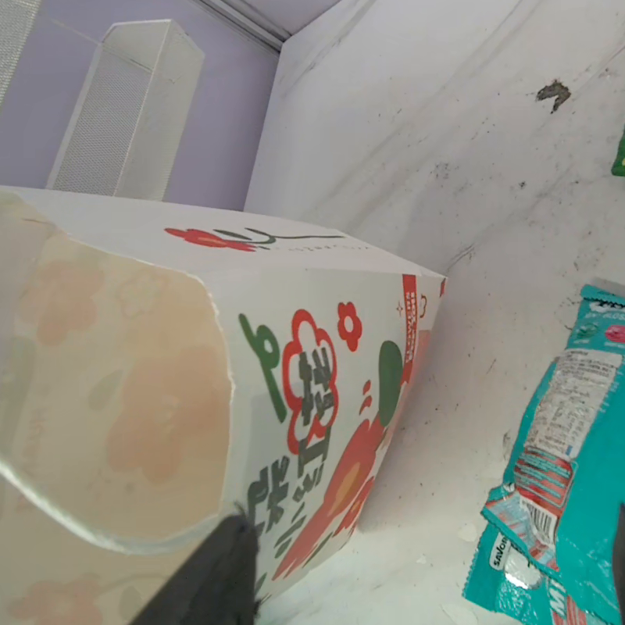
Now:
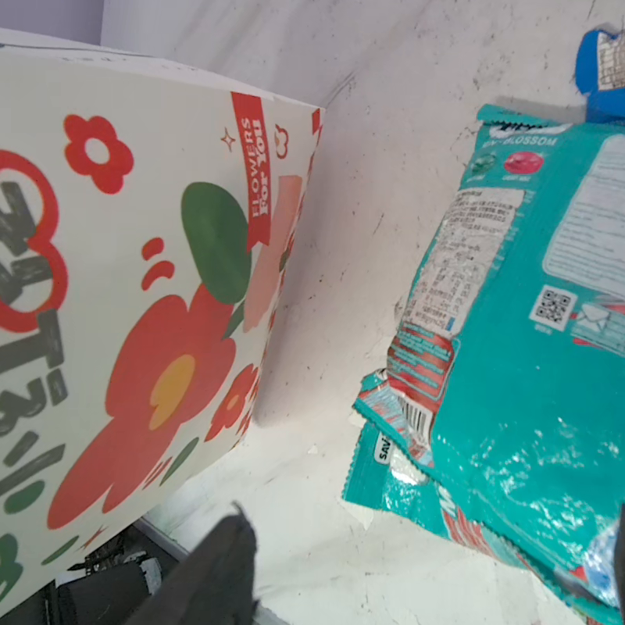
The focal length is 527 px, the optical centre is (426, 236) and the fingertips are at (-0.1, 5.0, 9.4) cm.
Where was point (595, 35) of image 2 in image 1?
out of view
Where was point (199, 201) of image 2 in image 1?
[385, 354]
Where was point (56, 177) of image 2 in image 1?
[335, 343]
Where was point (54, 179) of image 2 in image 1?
[335, 344]
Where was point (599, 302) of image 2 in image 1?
out of view
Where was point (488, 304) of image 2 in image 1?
[598, 437]
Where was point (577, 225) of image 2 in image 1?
out of view
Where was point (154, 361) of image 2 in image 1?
[347, 465]
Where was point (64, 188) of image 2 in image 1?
[338, 349]
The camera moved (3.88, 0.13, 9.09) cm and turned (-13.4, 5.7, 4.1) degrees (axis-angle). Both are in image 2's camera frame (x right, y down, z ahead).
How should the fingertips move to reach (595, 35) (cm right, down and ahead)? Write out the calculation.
Same point in image 1: out of view, so can't triangulate
Estimated depth ~ 22.3 cm
Right of the camera ~ 7.2 cm
Down from the camera ~ -8.0 cm
From the fingertips = (right, down, depth) - fingertips = (7.2, -8.0, 22.3) - (-0.1, 5.0, 9.4) = (7.3, -13.0, 12.9) cm
Is that point where the fingertips would close? no
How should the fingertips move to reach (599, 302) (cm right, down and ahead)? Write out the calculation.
Same point in image 1: out of view, so can't triangulate
Estimated depth ~ 16.2 cm
Right of the camera = (x - centre x) * depth / focal length = (599 - 426) * 16.2 / 527 = 5.3 cm
Down from the camera = (y - centre y) * depth / focal length = (302 - 236) * 16.2 / 527 = 2.0 cm
From the fingertips = (right, down, depth) - fingertips = (5.3, 2.0, 16.2) - (-0.1, 5.0, 9.4) = (5.4, -3.0, 6.8) cm
Is that point where the fingertips would close? no
